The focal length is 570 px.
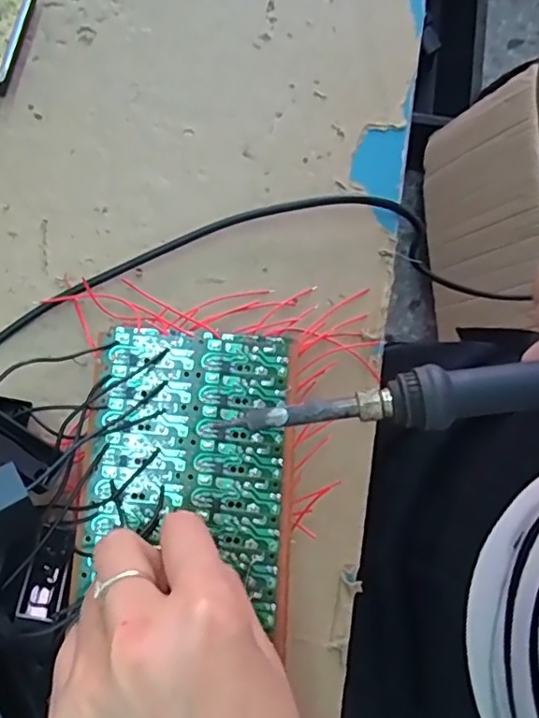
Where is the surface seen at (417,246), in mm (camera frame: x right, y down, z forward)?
(274, -222, 1166)

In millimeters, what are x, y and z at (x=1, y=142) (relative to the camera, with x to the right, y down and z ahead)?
(-160, -129, 313)

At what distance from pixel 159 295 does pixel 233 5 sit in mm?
190

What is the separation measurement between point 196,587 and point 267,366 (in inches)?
4.81

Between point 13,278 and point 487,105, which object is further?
point 487,105

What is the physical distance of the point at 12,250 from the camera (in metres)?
0.30

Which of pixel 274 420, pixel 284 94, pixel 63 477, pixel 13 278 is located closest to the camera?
pixel 274 420

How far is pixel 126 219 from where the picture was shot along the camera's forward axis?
0.32m

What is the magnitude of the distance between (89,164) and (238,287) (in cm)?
11.5

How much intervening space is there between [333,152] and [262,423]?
18.8cm

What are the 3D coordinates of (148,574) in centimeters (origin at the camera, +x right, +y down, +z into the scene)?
(-4.2, 7.3, 19.1)

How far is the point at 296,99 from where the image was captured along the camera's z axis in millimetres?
340

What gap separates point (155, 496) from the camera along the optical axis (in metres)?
0.26

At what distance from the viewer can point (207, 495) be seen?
0.871ft

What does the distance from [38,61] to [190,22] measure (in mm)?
95

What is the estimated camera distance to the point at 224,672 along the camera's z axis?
0.17 metres

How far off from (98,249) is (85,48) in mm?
129

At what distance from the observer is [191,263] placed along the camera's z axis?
319 millimetres

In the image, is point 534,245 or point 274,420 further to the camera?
point 534,245

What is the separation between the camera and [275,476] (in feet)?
0.89

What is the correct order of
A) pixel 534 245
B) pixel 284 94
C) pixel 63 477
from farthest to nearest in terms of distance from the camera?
pixel 534 245 → pixel 284 94 → pixel 63 477

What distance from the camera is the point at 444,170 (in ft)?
3.08

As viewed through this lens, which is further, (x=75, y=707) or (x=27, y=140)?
(x=27, y=140)
